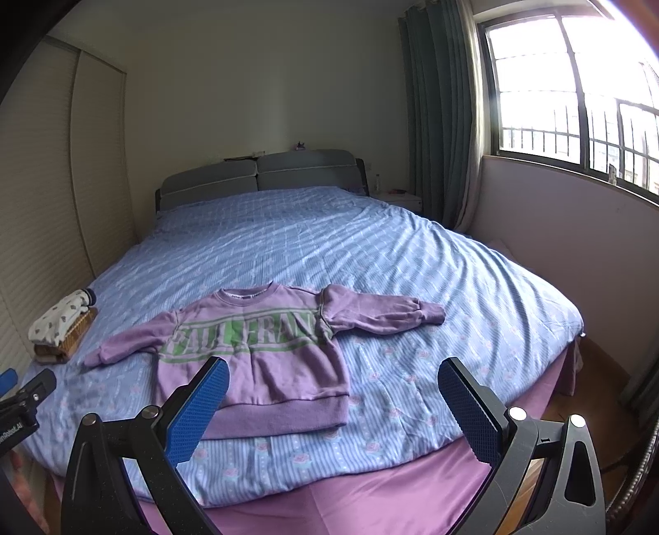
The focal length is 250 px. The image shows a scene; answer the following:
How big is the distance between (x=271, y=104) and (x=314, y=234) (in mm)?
1794

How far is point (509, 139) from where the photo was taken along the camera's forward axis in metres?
1.438

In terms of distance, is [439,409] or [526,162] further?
[526,162]

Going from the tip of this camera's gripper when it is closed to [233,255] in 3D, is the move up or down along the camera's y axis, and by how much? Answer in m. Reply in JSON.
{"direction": "up", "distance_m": 0.137}

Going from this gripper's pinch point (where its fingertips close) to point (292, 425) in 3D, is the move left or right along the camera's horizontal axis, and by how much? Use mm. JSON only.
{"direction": "left", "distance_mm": 61}

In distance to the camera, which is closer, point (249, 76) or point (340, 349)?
point (340, 349)

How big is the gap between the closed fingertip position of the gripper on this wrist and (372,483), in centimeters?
25.6

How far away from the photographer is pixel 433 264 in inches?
28.58

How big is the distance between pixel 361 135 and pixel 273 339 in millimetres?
2383

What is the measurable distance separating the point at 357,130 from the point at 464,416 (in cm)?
263.6

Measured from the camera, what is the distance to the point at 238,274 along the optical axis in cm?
71.9

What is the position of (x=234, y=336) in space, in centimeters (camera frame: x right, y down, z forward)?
(-20.5, 11.0, 48.9)

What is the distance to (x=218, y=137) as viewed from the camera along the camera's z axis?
1909mm

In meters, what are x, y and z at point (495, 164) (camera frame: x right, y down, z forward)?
(1.141, -0.835, 1.372)

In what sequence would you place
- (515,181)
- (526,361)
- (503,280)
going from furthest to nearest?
(515,181) > (503,280) > (526,361)

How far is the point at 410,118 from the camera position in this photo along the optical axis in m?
2.107

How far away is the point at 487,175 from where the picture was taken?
4.881 ft

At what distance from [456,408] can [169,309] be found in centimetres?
68.7

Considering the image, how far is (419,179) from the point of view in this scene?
2.279 m

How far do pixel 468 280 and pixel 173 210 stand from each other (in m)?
1.989

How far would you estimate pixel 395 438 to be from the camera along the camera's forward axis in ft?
1.034

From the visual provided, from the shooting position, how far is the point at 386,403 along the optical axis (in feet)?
1.185

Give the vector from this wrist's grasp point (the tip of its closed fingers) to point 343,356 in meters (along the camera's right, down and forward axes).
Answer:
(0.017, 0.092, 0.301)

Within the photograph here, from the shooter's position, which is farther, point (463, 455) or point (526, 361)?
point (526, 361)

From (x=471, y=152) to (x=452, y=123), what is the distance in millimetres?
335

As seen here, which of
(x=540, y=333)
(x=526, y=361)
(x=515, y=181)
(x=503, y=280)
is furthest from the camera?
(x=515, y=181)

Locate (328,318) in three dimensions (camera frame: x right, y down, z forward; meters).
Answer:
(-0.011, 0.073, 0.519)
